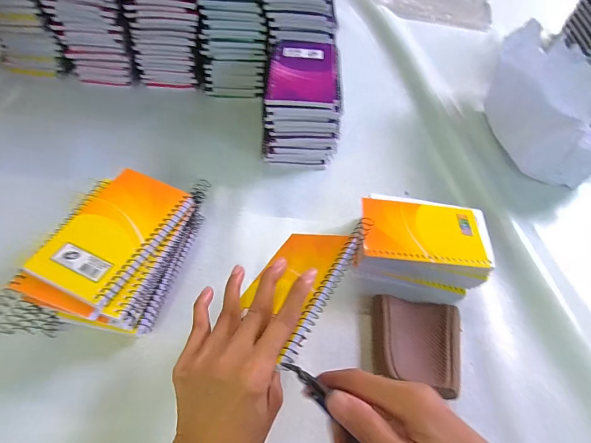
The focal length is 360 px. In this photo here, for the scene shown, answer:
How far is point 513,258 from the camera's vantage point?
0.43 meters

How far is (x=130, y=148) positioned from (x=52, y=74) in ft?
0.71

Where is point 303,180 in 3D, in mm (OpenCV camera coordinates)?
(11, -57, 501)

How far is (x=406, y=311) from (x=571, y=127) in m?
0.31

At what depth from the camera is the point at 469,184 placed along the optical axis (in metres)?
0.49

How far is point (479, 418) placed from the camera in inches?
13.04

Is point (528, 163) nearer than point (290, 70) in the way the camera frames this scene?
No

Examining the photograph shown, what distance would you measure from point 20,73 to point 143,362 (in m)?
0.55

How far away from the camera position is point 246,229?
0.44m

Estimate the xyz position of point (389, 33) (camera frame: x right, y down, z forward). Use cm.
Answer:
(20.0, -40.2, 76.6)

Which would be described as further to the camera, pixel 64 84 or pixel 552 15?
pixel 552 15

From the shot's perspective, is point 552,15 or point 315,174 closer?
point 315,174

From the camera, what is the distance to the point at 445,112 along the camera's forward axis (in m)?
0.59

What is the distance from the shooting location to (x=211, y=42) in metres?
0.53

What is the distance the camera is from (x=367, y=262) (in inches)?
16.41

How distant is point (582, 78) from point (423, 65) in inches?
12.62

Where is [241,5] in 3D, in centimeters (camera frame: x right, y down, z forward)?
(-7.5, -29.9, 49.7)

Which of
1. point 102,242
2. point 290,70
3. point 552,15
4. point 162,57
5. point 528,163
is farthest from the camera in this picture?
point 552,15

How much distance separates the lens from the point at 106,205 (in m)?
0.35

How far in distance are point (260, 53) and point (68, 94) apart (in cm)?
31.7

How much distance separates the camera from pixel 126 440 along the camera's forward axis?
31.5cm

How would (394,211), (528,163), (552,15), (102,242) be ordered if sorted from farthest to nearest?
(552,15) → (528,163) → (394,211) → (102,242)

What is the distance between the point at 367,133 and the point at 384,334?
315mm
